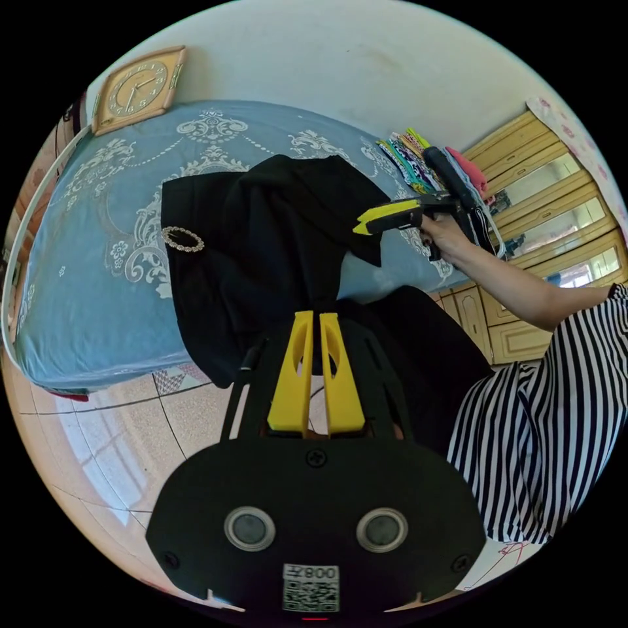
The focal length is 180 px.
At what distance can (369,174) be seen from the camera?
0.645 meters

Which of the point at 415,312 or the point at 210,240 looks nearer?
the point at 210,240

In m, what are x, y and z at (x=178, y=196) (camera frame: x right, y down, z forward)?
(-0.305, -0.269, 0.281)

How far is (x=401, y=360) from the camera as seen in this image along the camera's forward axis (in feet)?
1.225

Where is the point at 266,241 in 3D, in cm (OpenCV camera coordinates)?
(-10.5, -16.0, 35.5)

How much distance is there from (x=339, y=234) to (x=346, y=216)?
3.58 inches

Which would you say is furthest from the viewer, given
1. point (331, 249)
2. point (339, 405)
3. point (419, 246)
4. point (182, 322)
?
point (419, 246)

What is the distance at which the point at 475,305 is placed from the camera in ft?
4.890

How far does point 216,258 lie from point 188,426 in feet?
2.955

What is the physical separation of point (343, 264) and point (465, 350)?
40.8 cm

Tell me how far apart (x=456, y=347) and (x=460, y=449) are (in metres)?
0.297

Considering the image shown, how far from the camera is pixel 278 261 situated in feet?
1.165

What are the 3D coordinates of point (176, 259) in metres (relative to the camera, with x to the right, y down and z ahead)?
(-0.269, -0.113, 0.279)

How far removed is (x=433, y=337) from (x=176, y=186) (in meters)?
0.737

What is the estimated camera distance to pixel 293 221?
385mm

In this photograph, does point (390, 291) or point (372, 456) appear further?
point (390, 291)

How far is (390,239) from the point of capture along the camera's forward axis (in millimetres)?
561

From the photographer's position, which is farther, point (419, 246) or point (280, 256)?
point (419, 246)

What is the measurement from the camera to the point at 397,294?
1.758 ft

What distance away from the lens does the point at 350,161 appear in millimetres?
614

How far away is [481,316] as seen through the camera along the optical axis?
1443mm

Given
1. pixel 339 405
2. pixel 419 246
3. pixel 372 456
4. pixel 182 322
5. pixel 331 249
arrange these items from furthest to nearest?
pixel 419 246
pixel 331 249
pixel 182 322
pixel 339 405
pixel 372 456

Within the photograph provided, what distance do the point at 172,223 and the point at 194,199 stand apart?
7.6 centimetres
